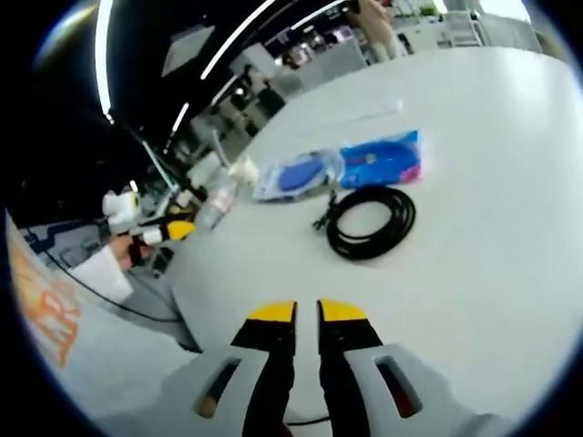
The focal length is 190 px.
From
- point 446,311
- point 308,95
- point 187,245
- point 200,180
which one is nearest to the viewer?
point 446,311

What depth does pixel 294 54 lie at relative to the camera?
2558 millimetres

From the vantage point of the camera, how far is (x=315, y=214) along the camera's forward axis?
11.61 inches

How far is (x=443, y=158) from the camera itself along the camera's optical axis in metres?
0.206

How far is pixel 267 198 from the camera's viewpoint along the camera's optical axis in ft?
1.318

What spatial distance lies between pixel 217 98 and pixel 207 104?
0.891 feet

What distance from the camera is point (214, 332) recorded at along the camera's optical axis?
25.9 centimetres

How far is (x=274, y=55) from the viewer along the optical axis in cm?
262.6

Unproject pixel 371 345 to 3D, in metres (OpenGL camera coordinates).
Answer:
(0.028, -0.054, -0.061)

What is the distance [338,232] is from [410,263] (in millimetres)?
94

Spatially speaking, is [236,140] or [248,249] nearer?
[248,249]

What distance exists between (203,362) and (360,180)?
0.275 metres

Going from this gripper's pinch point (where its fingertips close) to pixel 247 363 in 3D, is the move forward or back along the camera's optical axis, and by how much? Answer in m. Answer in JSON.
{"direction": "back", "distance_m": 0.076}

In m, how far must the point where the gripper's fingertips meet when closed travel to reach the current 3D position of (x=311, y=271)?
0.106

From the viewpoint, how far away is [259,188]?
0.432 m

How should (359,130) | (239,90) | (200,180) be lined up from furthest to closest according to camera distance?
(239,90)
(200,180)
(359,130)

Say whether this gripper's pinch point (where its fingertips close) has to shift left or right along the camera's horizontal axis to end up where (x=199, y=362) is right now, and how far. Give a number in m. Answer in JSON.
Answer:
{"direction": "left", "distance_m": 0.049}

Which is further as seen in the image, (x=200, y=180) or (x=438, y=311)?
(x=200, y=180)

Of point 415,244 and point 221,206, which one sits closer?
point 415,244

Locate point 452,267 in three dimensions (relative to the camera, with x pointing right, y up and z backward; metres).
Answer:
(0.139, -0.051, -0.135)

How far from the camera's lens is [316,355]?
159mm

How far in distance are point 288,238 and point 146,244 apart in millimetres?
272

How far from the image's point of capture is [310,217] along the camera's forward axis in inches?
11.74

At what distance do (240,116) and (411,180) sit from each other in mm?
4519

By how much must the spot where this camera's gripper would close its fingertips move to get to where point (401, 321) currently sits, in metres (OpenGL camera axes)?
(0.077, -0.042, -0.009)

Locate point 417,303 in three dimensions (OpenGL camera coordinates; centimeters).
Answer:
(10.4, -8.2, -13.8)

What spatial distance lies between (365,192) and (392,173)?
48mm
